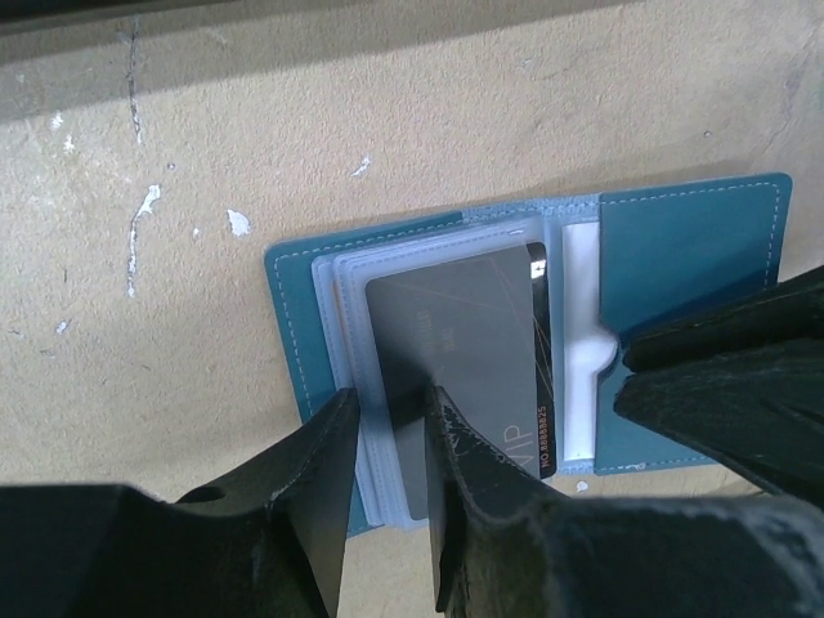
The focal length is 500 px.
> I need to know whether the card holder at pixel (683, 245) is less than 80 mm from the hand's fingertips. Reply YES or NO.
NO.
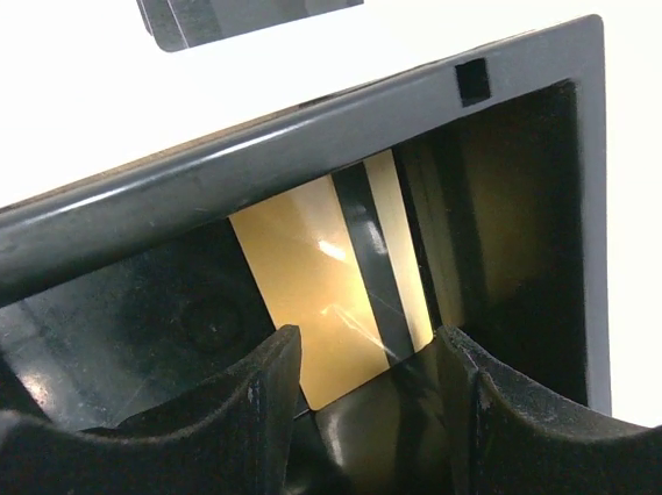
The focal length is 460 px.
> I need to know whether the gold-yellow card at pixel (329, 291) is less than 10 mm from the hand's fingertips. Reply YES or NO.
NO.
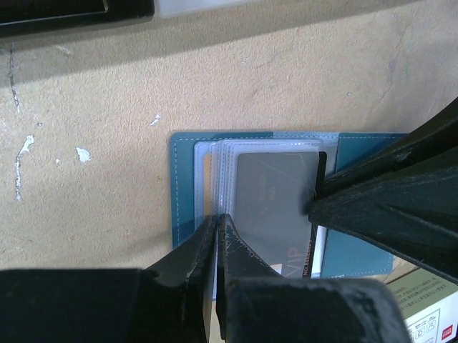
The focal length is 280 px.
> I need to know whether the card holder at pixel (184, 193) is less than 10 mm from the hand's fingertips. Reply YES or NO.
NO.
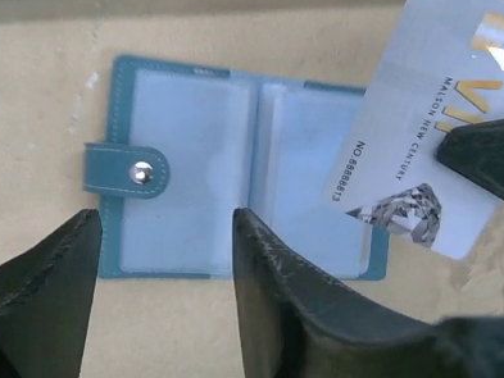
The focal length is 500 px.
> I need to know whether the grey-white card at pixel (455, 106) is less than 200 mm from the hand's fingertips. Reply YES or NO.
YES.
